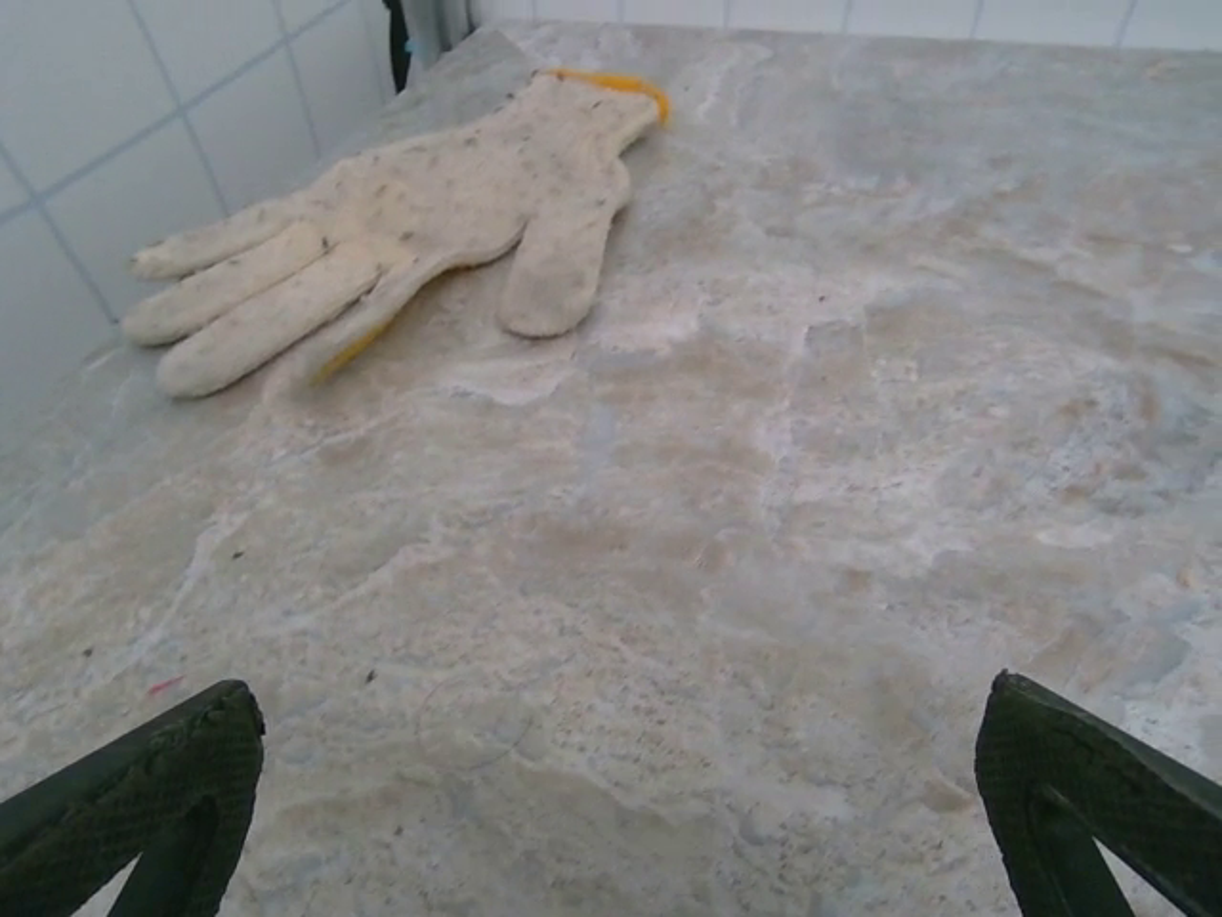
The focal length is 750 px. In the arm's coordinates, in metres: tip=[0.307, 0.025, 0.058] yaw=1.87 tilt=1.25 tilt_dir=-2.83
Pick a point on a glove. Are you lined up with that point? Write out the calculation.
Glove: at (384, 230)
Going straight down, the gripper lands at: (627, 857)
Error right in the picture ≈ -0.087 m
Error up in the picture ≈ 0.214 m
Picture right, in the arm's axes = (cos(yaw), sin(yaw)) = (cos(1.87), sin(1.87)) = (-0.295, 0.956)
Picture up, in the arm's axes = (-sin(yaw), cos(yaw)) = (-0.956, -0.295)
Move = error right × picture right + error up × picture up = -0.087 × (-0.295, 0.956) + 0.214 × (-0.956, -0.295) = (-0.179, -0.146) m
Target = tip + move = (0.307, 0.025) + (-0.179, -0.146) = (0.128, -0.121) m
Distance to move = √((-0.179)² + (-0.146)²) = 0.231 m
Lined up (within 0.02 m)? 0.231 ≥ 0.02, so no
